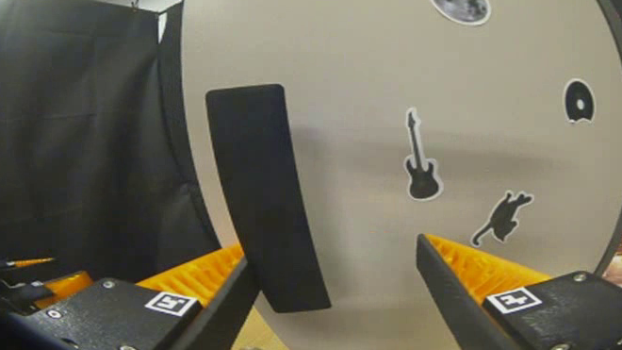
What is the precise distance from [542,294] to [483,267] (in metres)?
0.04

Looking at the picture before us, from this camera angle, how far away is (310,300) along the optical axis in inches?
5.54

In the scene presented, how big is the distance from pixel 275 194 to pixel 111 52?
57.0 centimetres

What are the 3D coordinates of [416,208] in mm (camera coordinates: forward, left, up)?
(152, -58, -22)

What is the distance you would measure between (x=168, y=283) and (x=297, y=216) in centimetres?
7.0

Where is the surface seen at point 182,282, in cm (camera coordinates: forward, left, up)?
(10.2, 5.5, -5.3)

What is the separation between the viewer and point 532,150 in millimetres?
133

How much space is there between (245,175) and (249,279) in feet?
0.19

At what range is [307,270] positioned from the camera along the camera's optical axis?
13.5cm

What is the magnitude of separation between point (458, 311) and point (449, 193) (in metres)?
0.08

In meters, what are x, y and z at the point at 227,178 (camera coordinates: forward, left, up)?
(0.121, 0.036, -0.003)

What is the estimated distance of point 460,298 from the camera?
84mm

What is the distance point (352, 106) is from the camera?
5.57 inches

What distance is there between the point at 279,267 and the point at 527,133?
16.3 centimetres

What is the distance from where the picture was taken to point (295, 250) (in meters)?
0.13

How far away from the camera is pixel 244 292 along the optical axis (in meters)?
0.12

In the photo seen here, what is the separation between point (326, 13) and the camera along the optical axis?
130mm

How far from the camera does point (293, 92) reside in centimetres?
14.3
